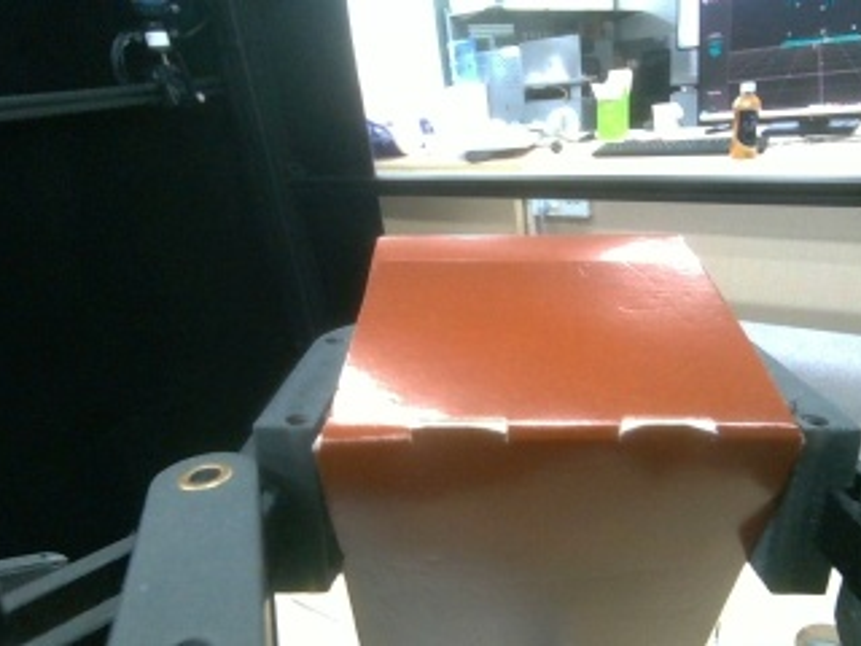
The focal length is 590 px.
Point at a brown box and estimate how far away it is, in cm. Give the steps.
Location: (563, 440)
Opposite edges: (321, 441), (800, 441)
Size in pixels = 800 - 321 = 479 px
Actual size ≈ 5.5 cm
Depth = focal length * actual size / size in pixels = 590 * 5.5 / 479 = 6.8 cm
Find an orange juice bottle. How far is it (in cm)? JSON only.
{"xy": [743, 125], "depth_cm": 131.1}
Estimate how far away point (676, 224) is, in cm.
149.2
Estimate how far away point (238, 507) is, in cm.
6.4
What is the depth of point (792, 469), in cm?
7.1
